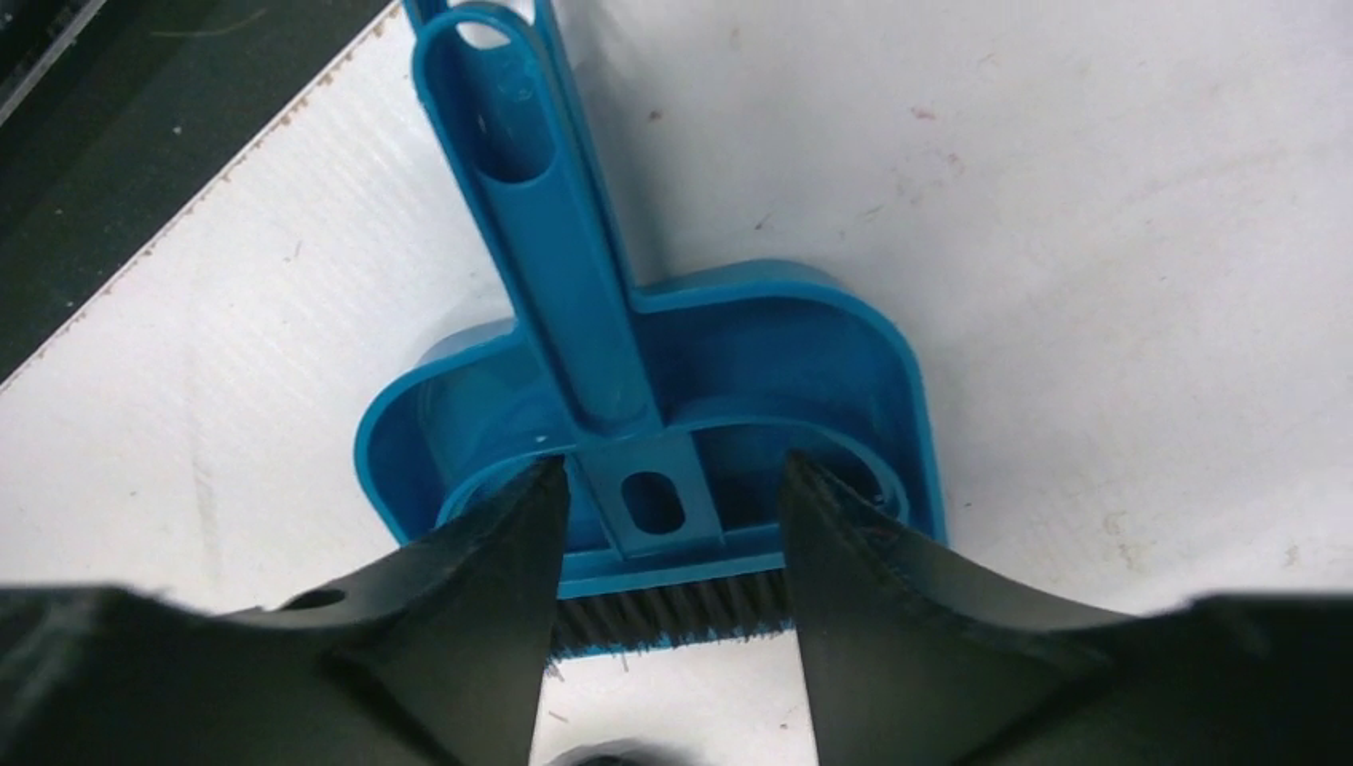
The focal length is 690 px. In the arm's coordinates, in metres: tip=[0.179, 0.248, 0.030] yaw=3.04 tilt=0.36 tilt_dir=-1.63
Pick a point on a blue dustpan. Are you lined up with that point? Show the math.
Blue dustpan: at (678, 379)
Going straight down, the gripper lands at: (665, 463)
Gap right in the image ≈ 0.003 m
Gap up in the image ≈ 0.021 m
Image right, in the arm's axes = (cos(yaw), sin(yaw)) = (cos(3.04), sin(3.04)) = (-0.995, 0.101)
Image up, in the arm's axes = (-sin(yaw), cos(yaw)) = (-0.101, -0.995)
Move = gap right · image right + gap up · image up = 0.003 · (-0.995, 0.101) + 0.021 · (-0.101, -0.995) = (-0.005, -0.021) m
Goal = tip + move = (0.179, 0.248) + (-0.005, -0.021) = (0.174, 0.227) m
Length of the move = √((-0.005)² + (-0.021)²) = 0.022 m
Lined up (within 0.02 m)? 0.022 ≥ 0.02, so no
